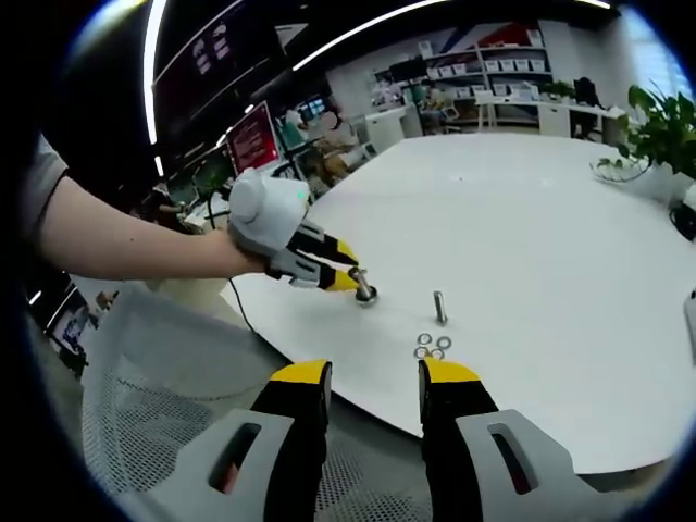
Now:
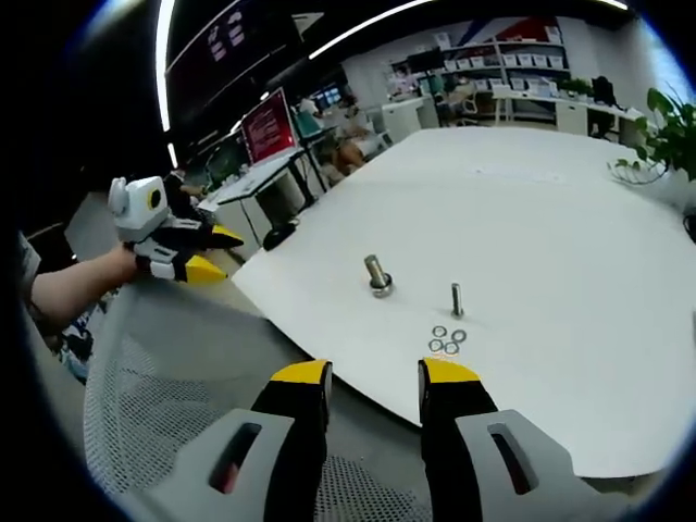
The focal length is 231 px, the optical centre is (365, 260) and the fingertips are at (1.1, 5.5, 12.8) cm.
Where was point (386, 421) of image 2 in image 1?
[379, 431]
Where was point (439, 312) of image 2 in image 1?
[424, 320]
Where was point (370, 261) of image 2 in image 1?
[354, 273]
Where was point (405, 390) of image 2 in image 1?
[394, 400]
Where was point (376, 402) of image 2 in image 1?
[369, 412]
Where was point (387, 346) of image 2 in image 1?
[374, 356]
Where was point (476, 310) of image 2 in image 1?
[460, 316]
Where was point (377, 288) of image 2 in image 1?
[363, 300]
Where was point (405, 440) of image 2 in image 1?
[398, 449]
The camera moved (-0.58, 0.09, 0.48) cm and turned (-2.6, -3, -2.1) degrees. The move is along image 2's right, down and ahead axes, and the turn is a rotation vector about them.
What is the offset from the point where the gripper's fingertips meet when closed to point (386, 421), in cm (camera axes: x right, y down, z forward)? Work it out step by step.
In image 1: (379, 431)
Lens distortion: too large to triangulate
Depth by eye ≈ 20.8 cm
Right of the camera ≈ 2.4 cm
Down from the camera ≈ 17.7 cm
From the fingertips = (right, down, depth) - fingertips = (2.4, 17.7, 20.8) - (1.1, 5.5, 12.8) = (1.3, 12.2, 8.0) cm
If I closed now, would that point be between the fingertips? no
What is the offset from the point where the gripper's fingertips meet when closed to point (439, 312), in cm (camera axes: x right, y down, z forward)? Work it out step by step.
In image 1: (424, 320)
Lens distortion: small
Corrected for the turn = (424, 320) rotated by (2.6, 3, 2.1) degrees = (434, 312)
Parallax in x = 434 - 439 = -5 px, too small to triangulate
Depth by eye ≈ 29.2 cm
Right of the camera ≈ 10.0 cm
Down from the camera ≈ 7.0 cm
From the fingertips = (right, down, depth) - fingertips = (10.0, 7.0, 29.2) - (1.1, 5.5, 12.8) = (8.9, 1.5, 16.4) cm
If I closed now, would that point be between the fingertips? no
